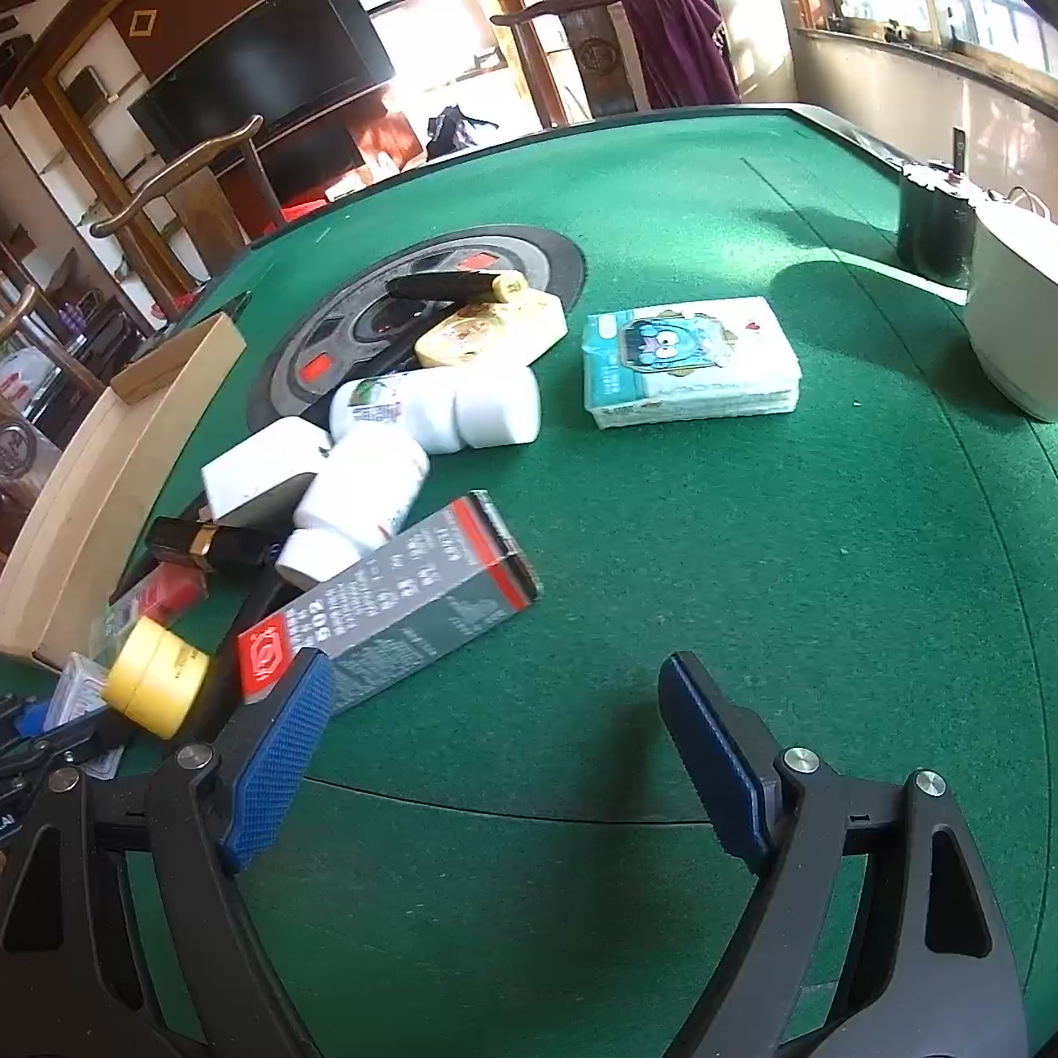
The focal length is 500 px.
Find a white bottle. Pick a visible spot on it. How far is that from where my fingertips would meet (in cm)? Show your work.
Where the fingertips would meet: pixel (498, 671), depth ≈ 12.9 cm
White bottle: pixel (480, 405), depth ≈ 17.4 cm
Forward = object depth - fingertip depth = 17.4 - 12.9 = 4.5 cm
Right of the fingertips ≈ -0.6 cm
Down from the fingertips ≈ -8.2 cm
Straight-line distance = √(forward² + right² + down²) = √(4.5² + (-0.6)² + (-8.2)²) = 9.4 cm
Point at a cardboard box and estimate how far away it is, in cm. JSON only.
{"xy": [443, 582], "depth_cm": 13.3}
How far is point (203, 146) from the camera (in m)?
0.638
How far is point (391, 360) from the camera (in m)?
0.232
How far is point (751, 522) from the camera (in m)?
0.139
